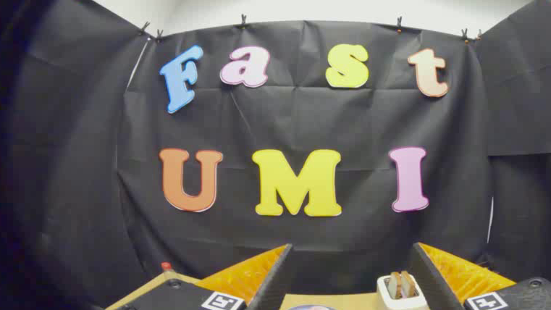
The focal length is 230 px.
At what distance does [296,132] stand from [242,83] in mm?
360

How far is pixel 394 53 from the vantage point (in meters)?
0.88

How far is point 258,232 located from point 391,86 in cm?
90.8

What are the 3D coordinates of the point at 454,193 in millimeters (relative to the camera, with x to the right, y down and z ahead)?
(710, 201, 736)

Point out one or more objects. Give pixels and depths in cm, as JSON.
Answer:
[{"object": "boxy cream toaster", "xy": [401, 307], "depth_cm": 41.0}]

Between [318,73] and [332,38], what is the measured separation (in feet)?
0.74

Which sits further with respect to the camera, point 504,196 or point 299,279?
point 299,279

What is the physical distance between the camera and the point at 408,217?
0.81m

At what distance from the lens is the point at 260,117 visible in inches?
38.22

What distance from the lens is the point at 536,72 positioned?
349 millimetres

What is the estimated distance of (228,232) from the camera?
0.95 metres

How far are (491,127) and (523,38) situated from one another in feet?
1.58

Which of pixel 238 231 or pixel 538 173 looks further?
pixel 238 231

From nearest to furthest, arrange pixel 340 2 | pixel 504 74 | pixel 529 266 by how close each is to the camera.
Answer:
pixel 529 266 < pixel 504 74 < pixel 340 2

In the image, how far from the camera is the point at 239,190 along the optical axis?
0.96 m

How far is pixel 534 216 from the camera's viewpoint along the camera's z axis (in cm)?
38.0

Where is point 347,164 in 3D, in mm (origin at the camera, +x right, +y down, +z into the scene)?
(280, 45, 888)

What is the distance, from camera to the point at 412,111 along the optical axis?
83.3 cm
